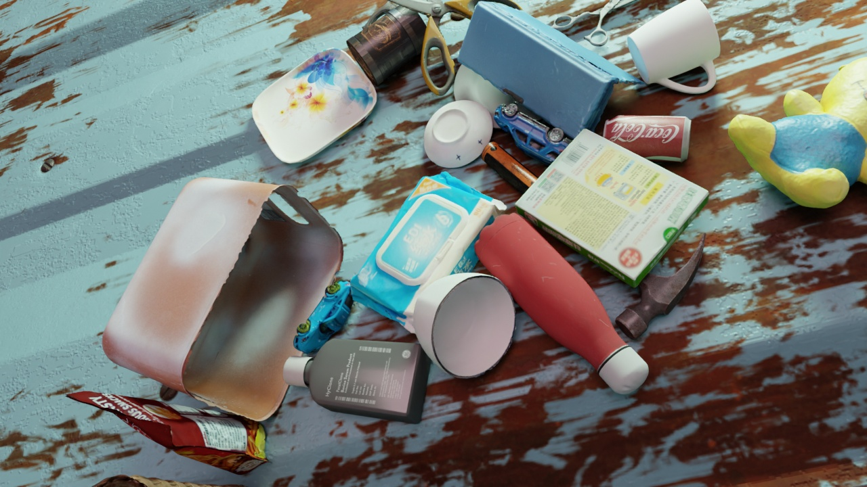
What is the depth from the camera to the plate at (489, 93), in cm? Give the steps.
Edges: (460, 65), (517, 101)
Physical span across the line of sight ~ 9.6 cm
Apparent span = sqrt((517 - 460)**2 + (101 - 65)**2) = 67 px
Focal length ~ 620 px
Depth = focal length * physical span / apparent span = 620 * 9.6 / 67 = 88.8 cm
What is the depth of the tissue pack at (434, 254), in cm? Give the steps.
Edges: (471, 187), (383, 315)
Physical span across the line of sight ~ 19.4 cm
Apparent span = sqrt((471 - 383)**2 + (315 - 187)**2) = 155 px
Depth = focal length * physical span / apparent span = 620 * 19.4 / 155 = 77.6 cm
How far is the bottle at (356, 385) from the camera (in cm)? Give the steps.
Edges: (284, 366), (426, 387)
Physical span across the line of sight ~ 17.1 cm
Apparent span = sqrt((426 - 284)**2 + (387 - 366)**2) = 144 px
Depth = focal length * physical span / apparent span = 620 * 17.1 / 144 = 73.6 cm
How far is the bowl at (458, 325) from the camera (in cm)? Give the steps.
Edges: (464, 273), (464, 378)
Physical span across the line of sight ~ 11.8 cm
Apparent span = 378 - 273 = 105 px
Depth = focal length * physical span / apparent span = 620 * 11.8 / 105 = 69.7 cm
